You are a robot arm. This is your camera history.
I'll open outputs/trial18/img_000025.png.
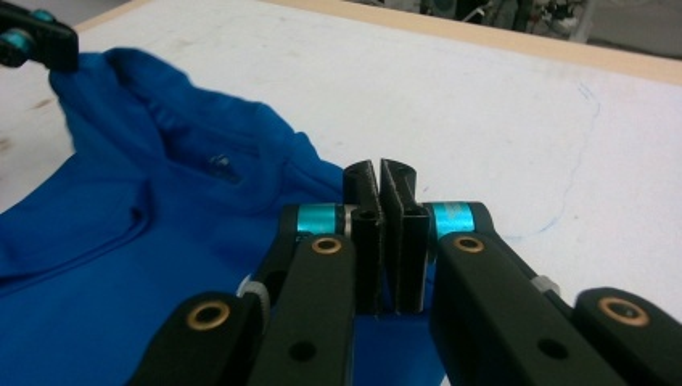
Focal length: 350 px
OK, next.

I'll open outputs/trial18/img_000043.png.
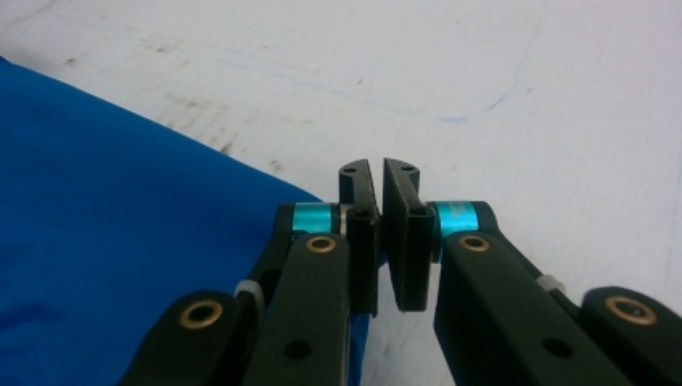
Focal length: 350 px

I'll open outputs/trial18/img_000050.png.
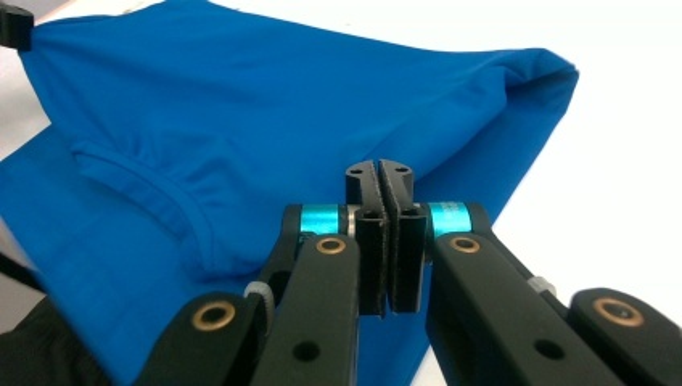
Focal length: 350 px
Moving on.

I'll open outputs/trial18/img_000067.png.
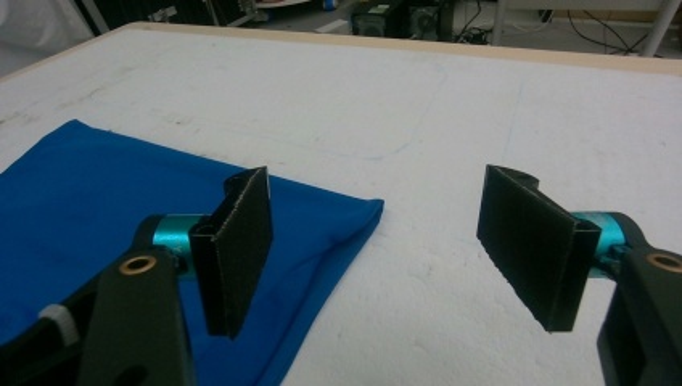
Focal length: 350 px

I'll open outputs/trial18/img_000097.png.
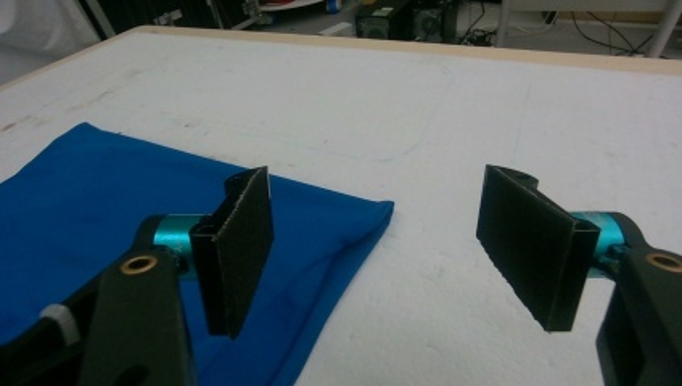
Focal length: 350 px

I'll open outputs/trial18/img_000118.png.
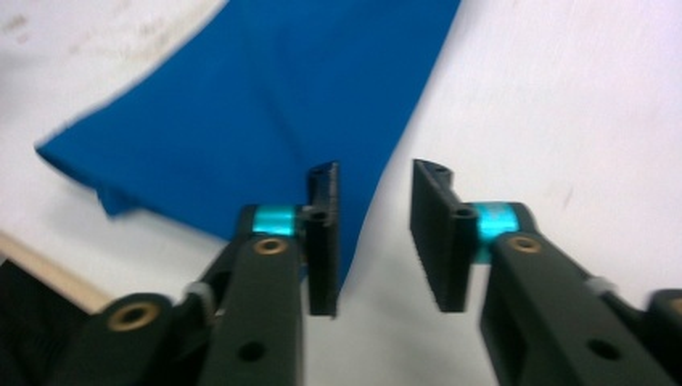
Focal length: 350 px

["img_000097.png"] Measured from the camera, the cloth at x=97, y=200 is 27.9 centimetres away.
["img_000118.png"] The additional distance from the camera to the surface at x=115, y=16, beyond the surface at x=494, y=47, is 13.7 centimetres.
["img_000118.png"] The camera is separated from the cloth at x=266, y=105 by 19.0 centimetres.
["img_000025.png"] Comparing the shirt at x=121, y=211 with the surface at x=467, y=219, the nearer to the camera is the surface at x=467, y=219.
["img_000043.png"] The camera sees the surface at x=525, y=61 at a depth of 18.5 centimetres.
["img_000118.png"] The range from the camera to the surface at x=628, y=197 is 12.0 centimetres.
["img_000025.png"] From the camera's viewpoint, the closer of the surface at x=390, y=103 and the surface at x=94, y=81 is the surface at x=94, y=81.
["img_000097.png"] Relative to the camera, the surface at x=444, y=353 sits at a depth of 16.5 centimetres.
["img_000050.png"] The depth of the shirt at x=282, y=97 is 25.0 centimetres.
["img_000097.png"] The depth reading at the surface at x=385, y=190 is 25.0 centimetres.
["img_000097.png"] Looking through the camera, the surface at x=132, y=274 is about 6.7 centimetres away.
